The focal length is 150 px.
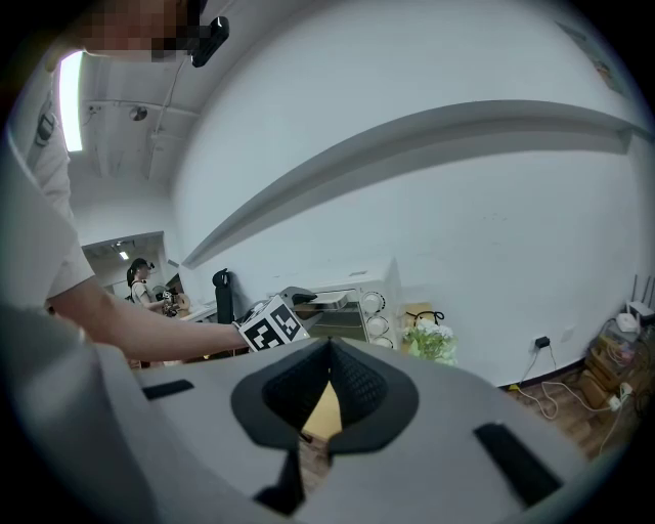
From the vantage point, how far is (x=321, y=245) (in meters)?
0.84

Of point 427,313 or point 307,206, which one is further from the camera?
point 307,206

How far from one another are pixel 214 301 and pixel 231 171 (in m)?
1.77

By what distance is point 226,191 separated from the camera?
3.208 ft

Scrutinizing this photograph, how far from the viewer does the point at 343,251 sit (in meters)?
0.79

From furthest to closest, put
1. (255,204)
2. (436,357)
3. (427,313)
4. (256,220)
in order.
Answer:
(256,220) > (255,204) > (427,313) > (436,357)

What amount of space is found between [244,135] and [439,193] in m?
1.22

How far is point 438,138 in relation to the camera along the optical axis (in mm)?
477

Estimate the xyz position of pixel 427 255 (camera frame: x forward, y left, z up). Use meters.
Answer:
(0.613, -0.429, 0.025)

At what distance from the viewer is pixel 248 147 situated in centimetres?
79.5

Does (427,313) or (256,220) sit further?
(256,220)

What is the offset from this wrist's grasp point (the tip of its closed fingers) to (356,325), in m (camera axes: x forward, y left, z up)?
(0.296, -0.082, -0.125)

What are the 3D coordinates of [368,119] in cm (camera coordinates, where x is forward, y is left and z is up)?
(45.7, -15.0, 54.0)

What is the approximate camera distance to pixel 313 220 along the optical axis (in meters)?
0.83

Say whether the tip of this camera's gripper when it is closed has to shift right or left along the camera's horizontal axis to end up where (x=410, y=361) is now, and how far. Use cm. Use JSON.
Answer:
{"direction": "right", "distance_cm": 4.7}

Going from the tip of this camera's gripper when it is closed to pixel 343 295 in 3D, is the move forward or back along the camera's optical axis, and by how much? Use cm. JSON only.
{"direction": "forward", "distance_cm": 26.1}

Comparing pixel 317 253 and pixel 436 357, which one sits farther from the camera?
pixel 317 253

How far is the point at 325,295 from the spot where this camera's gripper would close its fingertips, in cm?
29.4

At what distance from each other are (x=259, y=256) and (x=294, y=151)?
781mm

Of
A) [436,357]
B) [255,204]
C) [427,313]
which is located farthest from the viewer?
[255,204]

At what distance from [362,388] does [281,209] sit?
99.8 centimetres

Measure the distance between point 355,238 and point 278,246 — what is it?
1.734 feet

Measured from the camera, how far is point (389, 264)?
1.435ft

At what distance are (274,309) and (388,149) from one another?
76.7 cm

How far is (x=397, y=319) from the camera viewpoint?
394 mm

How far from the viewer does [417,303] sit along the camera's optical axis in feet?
2.17

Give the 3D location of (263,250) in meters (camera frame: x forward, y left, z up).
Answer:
(1.086, 0.486, 0.079)
